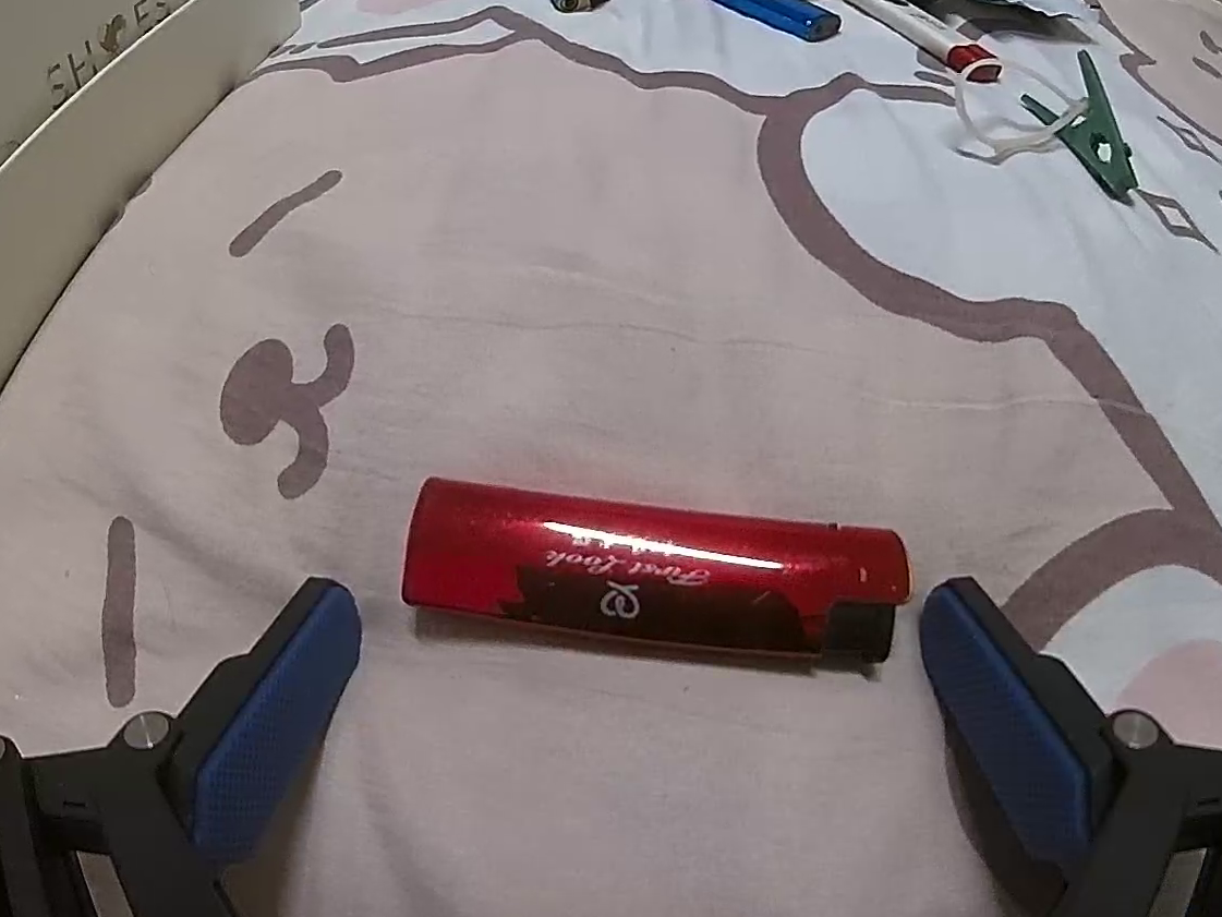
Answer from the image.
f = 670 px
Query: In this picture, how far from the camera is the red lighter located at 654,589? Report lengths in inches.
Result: It's about 3.5 in away.
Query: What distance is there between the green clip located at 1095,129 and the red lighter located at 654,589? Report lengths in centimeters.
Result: Approximately 19.4 cm.
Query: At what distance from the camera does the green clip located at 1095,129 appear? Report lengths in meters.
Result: The camera is 0.162 m from the green clip located at 1095,129.
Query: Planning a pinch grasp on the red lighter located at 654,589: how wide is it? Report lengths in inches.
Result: Somewhere near 0.8 in.
